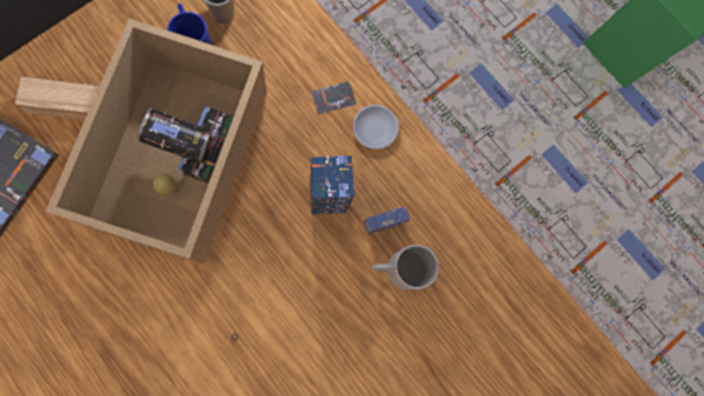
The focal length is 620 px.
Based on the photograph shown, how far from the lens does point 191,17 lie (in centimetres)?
123.6

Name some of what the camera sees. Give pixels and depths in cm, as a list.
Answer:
- card (333,97): 130.2 cm
- box (387,220): 119.9 cm
- block (55,98): 119.3 cm

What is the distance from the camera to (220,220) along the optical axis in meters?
1.236

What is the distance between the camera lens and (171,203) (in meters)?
1.234

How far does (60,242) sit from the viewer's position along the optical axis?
1206mm

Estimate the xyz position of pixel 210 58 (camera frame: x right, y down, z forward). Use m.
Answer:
(-0.271, -0.266, 1.154)

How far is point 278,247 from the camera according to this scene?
1241 millimetres

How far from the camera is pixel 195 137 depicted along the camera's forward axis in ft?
3.673

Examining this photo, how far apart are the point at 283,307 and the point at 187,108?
0.455 metres

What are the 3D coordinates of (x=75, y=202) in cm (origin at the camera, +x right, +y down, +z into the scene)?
(-51.1, 0.7, 112.3)

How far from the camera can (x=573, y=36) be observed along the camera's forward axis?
2.191m

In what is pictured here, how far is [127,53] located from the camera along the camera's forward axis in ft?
3.711
